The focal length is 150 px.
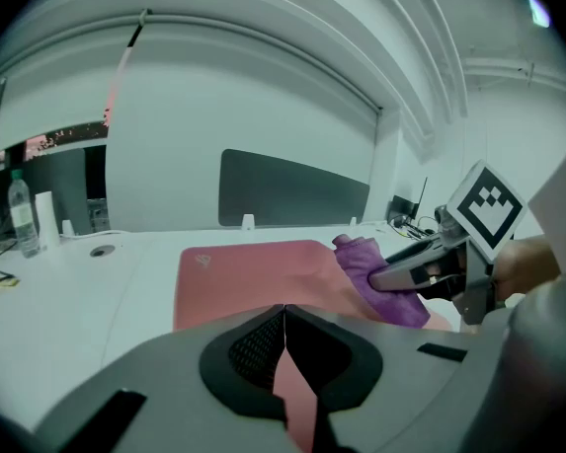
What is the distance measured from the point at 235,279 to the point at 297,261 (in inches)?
6.04

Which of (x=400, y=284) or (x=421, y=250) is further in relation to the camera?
(x=421, y=250)

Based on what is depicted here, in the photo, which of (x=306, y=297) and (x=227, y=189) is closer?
(x=306, y=297)

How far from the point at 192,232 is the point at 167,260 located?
16.9cm

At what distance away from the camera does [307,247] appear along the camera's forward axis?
1.404ft

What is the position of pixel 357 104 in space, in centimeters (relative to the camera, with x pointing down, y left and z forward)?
(-93.3, -55.7, 88.9)

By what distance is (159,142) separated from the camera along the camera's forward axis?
0.461 meters

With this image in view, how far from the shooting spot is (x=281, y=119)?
68.3 centimetres

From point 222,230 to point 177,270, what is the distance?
24.2 centimetres

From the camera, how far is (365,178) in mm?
1168

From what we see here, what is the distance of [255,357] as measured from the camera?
65 millimetres

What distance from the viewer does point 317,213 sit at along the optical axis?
639 mm

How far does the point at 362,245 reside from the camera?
0.184 meters

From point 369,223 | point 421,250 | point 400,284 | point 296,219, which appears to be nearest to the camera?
point 400,284

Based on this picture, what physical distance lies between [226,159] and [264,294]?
1.213 ft

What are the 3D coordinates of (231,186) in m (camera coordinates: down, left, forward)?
(-0.122, 0.152, 0.425)

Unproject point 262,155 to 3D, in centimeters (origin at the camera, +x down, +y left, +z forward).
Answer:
(-22.1, 6.4, 43.8)

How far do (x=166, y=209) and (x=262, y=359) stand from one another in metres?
0.710

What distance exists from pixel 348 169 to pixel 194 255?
3.636 ft

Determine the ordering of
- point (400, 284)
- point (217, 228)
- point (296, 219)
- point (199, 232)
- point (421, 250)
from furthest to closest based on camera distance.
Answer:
1. point (217, 228)
2. point (296, 219)
3. point (199, 232)
4. point (421, 250)
5. point (400, 284)

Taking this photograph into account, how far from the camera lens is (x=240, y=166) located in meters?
0.419

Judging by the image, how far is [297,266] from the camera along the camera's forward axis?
31.5cm

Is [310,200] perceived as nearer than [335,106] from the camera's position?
Yes
